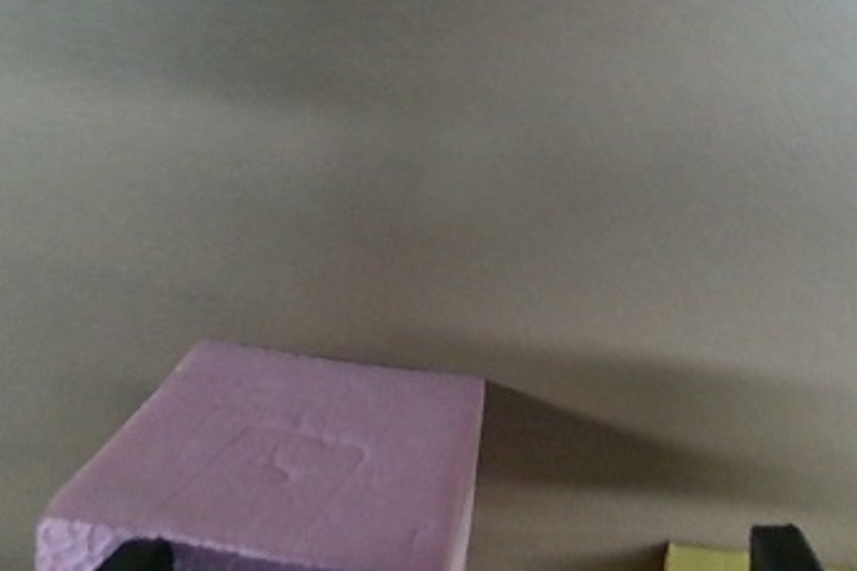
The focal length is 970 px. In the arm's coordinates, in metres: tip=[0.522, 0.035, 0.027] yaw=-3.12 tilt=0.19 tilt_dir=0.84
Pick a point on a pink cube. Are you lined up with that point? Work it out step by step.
Pink cube: pixel (286, 544)
Spot straight below the gripper: (465, 539)
Gap right in the picture ≈ -0.022 m
Gap up in the picture ≈ 0.013 m
Picture right, in the arm's axes = (cos(yaw), sin(yaw)) = (cos(-3.12), sin(-3.12)) = (-1.000, -0.022)
Picture up, in the arm's axes = (-sin(yaw), cos(yaw)) = (0.022, -1.000)
Move = gap right * picture right + gap up * picture up = -0.022 * (-1.000, -0.022) + 0.013 * (0.022, -1.000) = (0.022, -0.013) m
Target = tip + move = (0.522, 0.035) + (0.022, -0.013) = (0.544, 0.022) m
Distance to move = sqrt(0.022^2 + (-0.013)^2) = 0.026 m
Lined up (within 0.02 m)? 0.026 >= 0.02, so no
